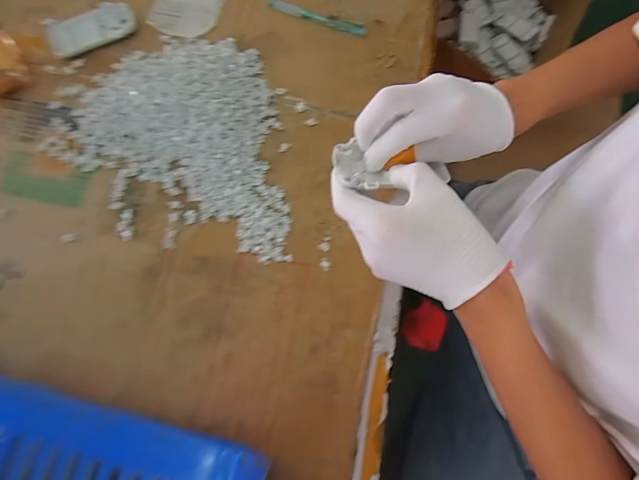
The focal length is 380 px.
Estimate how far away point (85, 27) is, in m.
0.461
